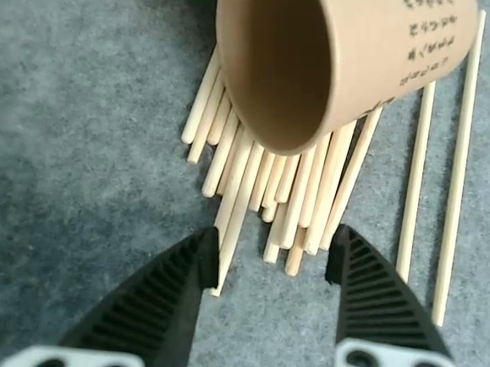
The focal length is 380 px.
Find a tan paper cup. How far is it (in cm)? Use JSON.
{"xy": [341, 26], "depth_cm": 11.0}
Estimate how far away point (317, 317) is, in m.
0.16
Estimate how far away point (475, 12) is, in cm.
15.9
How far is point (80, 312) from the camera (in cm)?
14.1
